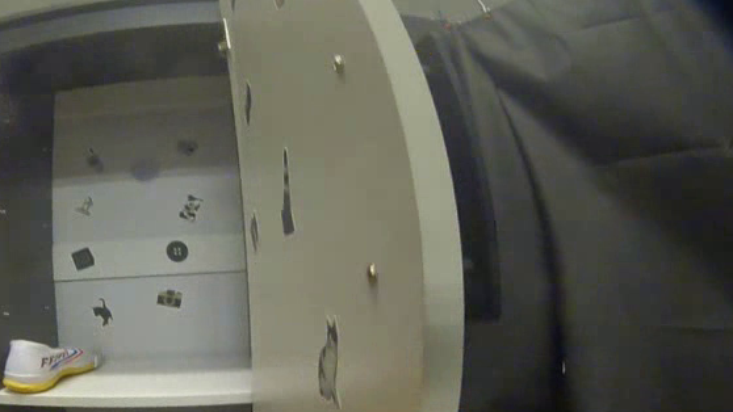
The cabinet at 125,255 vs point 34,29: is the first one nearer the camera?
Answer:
no
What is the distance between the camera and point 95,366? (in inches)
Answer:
18.9
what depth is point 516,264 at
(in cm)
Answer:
97.7
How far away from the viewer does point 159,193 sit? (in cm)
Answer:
66.4
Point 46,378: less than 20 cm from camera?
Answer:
no
